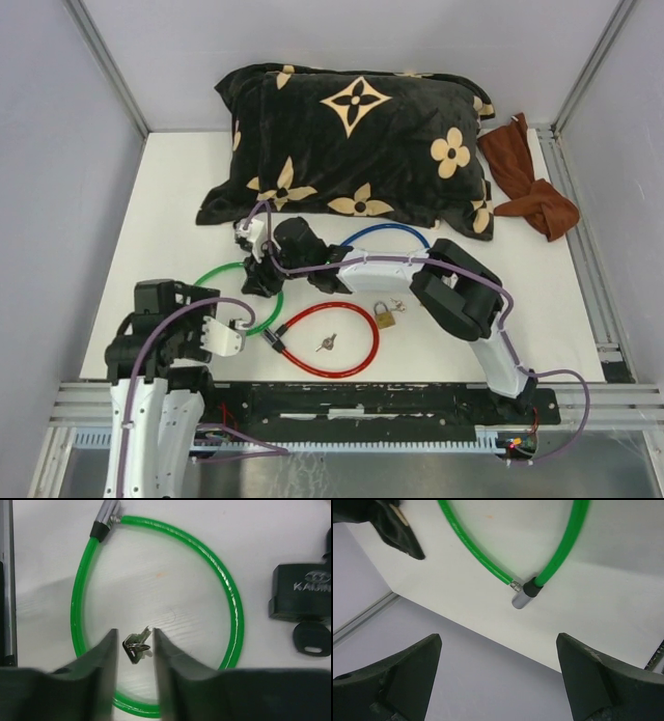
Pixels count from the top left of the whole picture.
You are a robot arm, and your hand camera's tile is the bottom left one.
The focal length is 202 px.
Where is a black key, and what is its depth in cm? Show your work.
Pixel: (312, 640)
Edge pixels: (312, 622), (312, 656)
Size in pixels = 656 - 622 = 34 px
True size ~ 2.7 cm
Distance = focal length * true size / size in pixels = 202 * 2.7 / 34 = 16.0 cm
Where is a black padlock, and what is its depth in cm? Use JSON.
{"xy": [302, 595], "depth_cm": 16.4}
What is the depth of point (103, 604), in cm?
24.0
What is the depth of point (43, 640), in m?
0.252
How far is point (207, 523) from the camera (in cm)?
22.9
